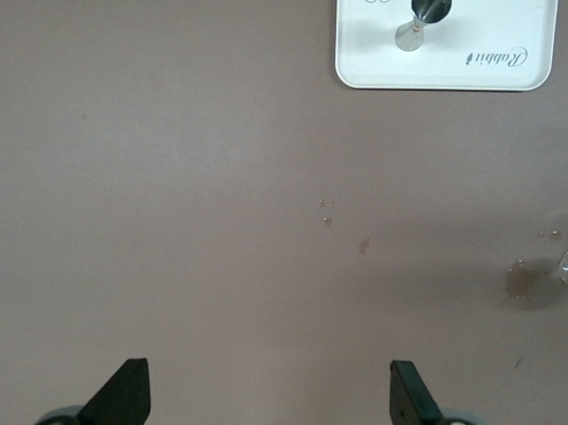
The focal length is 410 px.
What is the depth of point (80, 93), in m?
0.617
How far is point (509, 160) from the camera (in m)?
0.610
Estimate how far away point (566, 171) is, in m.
0.609
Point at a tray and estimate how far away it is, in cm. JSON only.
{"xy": [547, 36], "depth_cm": 58.2}
